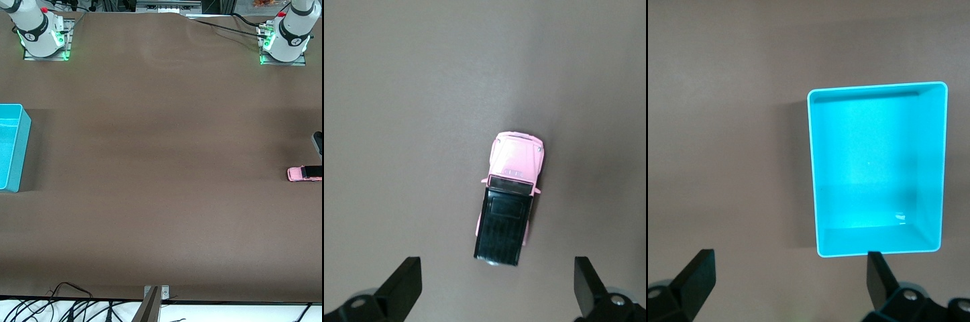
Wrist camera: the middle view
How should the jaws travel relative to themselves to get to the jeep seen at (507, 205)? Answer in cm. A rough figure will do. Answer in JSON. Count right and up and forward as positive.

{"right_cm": 0, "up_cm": 2, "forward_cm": 7}

